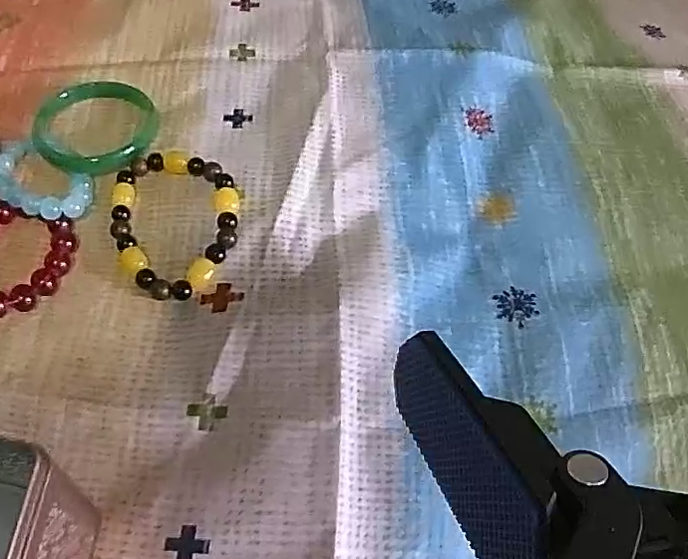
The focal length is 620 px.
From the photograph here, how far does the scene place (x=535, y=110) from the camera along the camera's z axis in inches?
14.17

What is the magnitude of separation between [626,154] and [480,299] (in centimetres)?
14.9

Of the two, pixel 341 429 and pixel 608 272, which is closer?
pixel 341 429

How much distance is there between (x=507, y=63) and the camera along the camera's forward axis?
37.8 centimetres

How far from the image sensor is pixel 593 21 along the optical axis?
0.43 metres

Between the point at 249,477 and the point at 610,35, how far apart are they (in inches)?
15.78

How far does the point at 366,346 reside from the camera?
265 millimetres

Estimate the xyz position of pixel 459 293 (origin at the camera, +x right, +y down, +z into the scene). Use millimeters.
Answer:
(55, 8, 290)

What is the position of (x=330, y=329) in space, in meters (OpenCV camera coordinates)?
(-0.005, 0.021, 0.267)

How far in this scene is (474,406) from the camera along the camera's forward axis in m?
0.10

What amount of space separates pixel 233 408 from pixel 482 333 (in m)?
0.12

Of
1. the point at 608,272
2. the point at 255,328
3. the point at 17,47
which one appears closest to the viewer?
the point at 255,328

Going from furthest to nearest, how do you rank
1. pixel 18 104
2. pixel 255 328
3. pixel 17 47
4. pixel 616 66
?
pixel 616 66 > pixel 17 47 > pixel 18 104 > pixel 255 328

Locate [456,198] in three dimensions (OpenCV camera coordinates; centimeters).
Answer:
(6.0, -4.0, 32.0)

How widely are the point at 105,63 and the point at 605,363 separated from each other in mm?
343

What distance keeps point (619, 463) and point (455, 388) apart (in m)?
0.19

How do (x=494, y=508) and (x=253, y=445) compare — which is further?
(x=253, y=445)

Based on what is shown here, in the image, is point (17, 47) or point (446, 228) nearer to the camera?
point (446, 228)

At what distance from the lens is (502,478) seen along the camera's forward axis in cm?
8.7

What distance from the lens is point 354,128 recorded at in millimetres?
337

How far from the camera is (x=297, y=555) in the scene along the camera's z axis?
0.21 meters

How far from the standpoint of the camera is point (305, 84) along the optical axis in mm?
353

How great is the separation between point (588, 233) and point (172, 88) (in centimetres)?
25.6
